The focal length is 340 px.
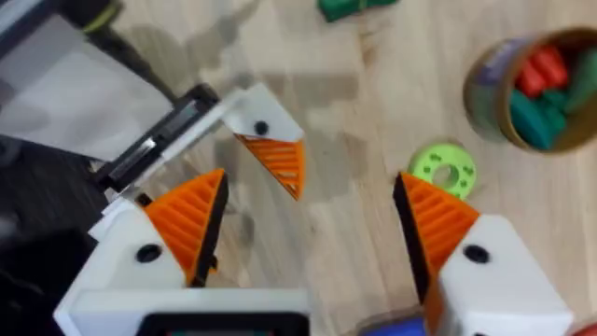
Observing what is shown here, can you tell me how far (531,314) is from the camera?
97 mm

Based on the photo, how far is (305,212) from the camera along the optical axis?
1.532 feet

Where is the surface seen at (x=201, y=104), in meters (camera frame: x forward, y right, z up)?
(0.232, -0.069, 0.040)

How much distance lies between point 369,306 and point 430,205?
1.367 ft

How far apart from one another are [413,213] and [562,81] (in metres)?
0.366

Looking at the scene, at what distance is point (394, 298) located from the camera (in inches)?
20.28

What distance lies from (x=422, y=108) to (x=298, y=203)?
206 mm

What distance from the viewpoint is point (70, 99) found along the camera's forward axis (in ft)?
0.542

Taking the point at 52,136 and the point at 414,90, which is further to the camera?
the point at 414,90

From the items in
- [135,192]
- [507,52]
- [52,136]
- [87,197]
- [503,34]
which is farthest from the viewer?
[87,197]

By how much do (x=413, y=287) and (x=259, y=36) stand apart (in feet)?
1.364

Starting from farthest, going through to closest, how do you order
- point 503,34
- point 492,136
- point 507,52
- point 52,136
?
1. point 492,136
2. point 503,34
3. point 507,52
4. point 52,136

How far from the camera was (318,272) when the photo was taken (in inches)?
19.35

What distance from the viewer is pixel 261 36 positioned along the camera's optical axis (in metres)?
0.405

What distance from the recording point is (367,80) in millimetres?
431

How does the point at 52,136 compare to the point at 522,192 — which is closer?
the point at 52,136

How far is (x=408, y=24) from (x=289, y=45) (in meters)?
0.148

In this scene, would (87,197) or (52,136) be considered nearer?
(52,136)

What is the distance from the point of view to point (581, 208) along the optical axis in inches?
20.23

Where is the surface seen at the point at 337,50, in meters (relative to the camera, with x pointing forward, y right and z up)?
(0.418, 0.042, 0.138)

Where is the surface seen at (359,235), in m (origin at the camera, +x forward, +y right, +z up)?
(0.484, 0.081, -0.103)

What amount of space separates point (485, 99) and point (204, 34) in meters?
0.334

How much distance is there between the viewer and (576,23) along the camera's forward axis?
0.443 meters
